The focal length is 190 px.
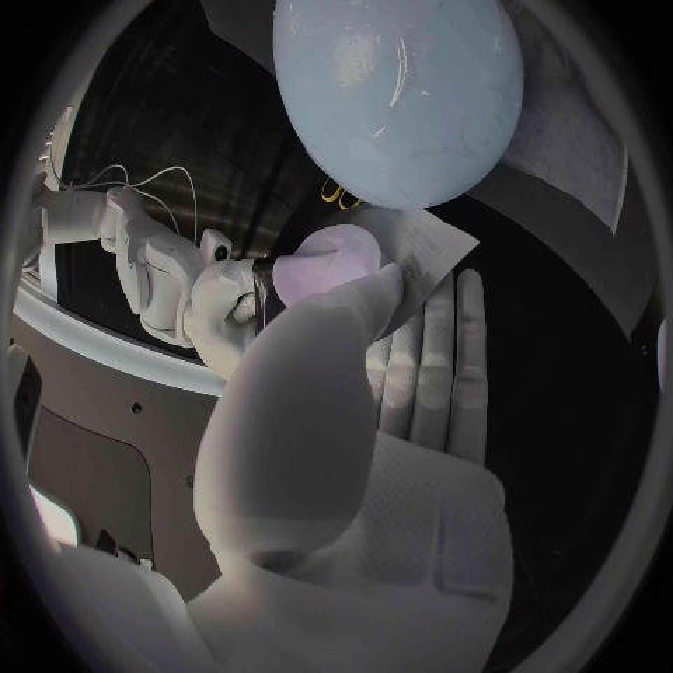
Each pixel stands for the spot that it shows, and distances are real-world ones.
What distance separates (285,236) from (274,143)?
1.592 ft

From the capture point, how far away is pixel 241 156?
2.668 feet

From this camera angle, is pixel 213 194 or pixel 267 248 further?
pixel 267 248

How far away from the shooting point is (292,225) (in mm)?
1161

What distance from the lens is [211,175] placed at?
789mm

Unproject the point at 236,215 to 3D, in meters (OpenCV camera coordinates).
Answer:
(-0.620, -0.596, 0.979)

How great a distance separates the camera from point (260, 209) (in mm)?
1031

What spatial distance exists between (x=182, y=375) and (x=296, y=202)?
1369 millimetres

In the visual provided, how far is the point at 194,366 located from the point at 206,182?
1162mm

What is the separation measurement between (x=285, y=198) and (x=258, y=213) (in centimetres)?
18.4

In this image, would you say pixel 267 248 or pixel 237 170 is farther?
pixel 267 248

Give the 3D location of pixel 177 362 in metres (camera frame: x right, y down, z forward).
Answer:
(-1.326, 0.168, 1.243)

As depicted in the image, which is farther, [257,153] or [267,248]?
[267,248]

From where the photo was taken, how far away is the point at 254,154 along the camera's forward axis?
0.836 metres

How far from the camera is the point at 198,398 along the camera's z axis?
4.064ft

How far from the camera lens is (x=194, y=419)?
3.700ft

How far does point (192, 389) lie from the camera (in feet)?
4.088
